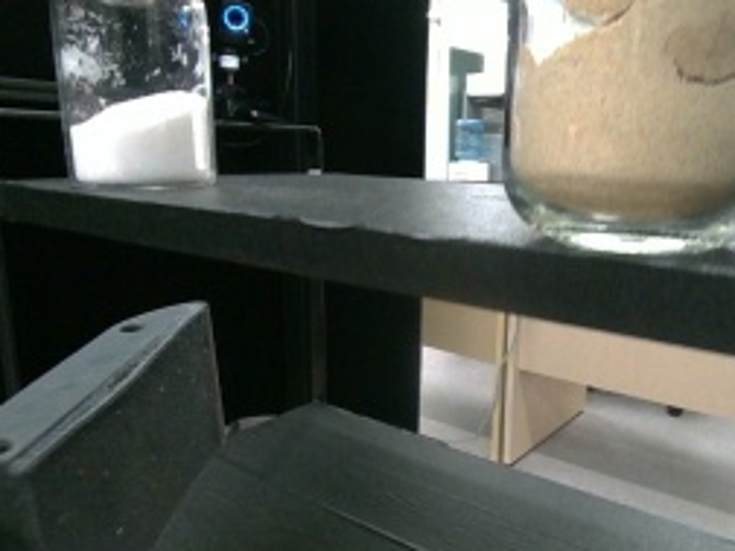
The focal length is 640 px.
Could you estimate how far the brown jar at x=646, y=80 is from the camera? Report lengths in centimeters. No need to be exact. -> About 11 centimeters.
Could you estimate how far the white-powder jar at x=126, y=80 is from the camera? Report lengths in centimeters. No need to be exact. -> About 26 centimeters.
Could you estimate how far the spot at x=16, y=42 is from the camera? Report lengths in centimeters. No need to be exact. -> About 122 centimeters.
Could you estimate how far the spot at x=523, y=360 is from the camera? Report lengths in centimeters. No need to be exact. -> About 200 centimeters.
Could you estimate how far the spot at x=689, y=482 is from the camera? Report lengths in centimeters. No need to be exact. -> About 195 centimeters.
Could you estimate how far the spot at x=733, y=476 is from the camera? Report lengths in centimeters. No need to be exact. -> About 198 centimeters.
